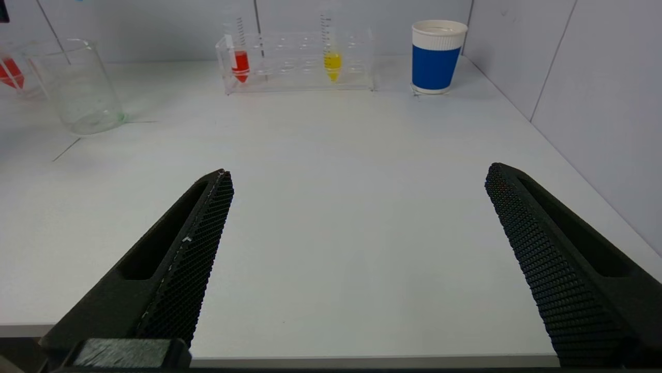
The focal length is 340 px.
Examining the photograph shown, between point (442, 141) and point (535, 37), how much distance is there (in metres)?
0.18

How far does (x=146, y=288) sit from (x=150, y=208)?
281mm

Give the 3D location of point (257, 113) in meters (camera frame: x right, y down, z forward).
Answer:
(-0.106, -0.108, 0.473)

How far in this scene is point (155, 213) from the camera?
314 mm

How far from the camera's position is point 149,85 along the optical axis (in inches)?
22.55

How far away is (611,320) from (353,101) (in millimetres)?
460

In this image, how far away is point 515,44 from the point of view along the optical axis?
46.7cm

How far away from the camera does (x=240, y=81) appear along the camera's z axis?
1.752 ft

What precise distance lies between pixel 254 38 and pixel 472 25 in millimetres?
407

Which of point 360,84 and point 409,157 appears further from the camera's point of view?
point 360,84

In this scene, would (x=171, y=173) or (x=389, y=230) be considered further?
(x=171, y=173)

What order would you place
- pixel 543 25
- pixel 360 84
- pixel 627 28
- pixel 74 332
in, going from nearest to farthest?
1. pixel 74 332
2. pixel 627 28
3. pixel 543 25
4. pixel 360 84

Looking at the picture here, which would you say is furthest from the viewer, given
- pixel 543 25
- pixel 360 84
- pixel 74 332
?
pixel 360 84

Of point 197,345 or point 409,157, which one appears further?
point 409,157

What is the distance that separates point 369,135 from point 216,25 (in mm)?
421

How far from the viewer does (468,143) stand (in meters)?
0.40

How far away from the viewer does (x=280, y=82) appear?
54.5 cm

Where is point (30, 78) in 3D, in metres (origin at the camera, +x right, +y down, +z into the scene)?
(-0.502, -0.186, 0.553)

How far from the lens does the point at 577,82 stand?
34.8cm

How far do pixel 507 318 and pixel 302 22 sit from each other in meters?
0.60

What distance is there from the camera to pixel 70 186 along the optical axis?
0.35m

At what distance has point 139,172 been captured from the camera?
1.206ft

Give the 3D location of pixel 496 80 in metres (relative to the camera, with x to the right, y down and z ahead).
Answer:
(0.258, -0.175, 0.530)
